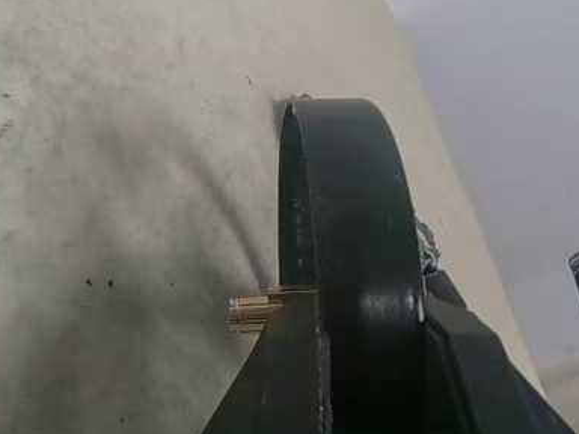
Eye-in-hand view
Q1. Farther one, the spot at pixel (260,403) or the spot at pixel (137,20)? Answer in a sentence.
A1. Of the spot at pixel (260,403) and the spot at pixel (137,20), the more distant from the viewpoint is the spot at pixel (137,20).

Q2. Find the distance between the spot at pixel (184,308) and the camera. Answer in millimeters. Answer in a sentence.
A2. Relative to the camera, the spot at pixel (184,308) sits at a depth of 131 mm.

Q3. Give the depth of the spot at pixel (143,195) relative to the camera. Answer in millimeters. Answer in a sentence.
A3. The z-distance from the camera to the spot at pixel (143,195) is 135 mm.

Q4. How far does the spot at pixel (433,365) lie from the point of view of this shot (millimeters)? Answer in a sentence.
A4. Looking through the camera, the spot at pixel (433,365) is about 75 mm away.

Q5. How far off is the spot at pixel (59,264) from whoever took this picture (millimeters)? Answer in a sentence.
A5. Looking through the camera, the spot at pixel (59,264) is about 106 mm away.

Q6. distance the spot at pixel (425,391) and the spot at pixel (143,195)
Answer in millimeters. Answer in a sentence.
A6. Taking depth into account, the spot at pixel (425,391) and the spot at pixel (143,195) are 82 mm apart.

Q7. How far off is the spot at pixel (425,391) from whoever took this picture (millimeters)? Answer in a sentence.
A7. From the lens, the spot at pixel (425,391) is about 78 mm away.

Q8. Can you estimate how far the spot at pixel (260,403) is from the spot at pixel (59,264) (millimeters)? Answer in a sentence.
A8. Between the spot at pixel (59,264) and the spot at pixel (260,403), the distance is 56 mm.

